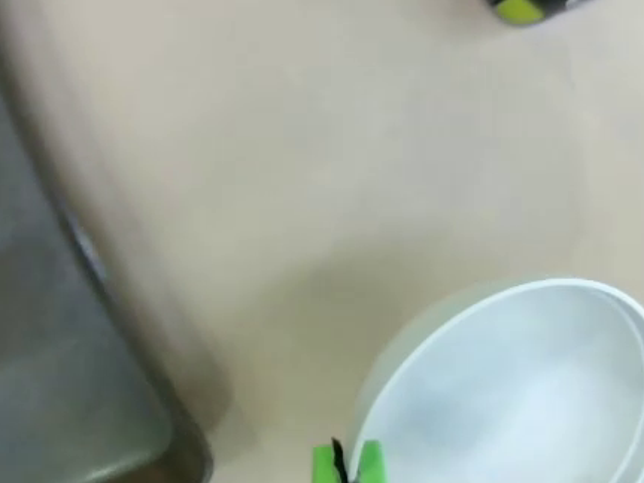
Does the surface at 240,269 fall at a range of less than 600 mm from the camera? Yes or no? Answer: Yes.
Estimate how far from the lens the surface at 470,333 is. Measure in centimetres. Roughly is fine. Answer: About 15 cm from the camera.
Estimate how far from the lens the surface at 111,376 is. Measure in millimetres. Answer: About 242 mm.
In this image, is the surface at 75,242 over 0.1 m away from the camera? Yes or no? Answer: Yes.
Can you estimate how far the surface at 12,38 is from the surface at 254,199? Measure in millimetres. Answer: I get 141 mm.
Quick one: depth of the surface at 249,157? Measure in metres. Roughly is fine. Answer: About 0.25 m from the camera.
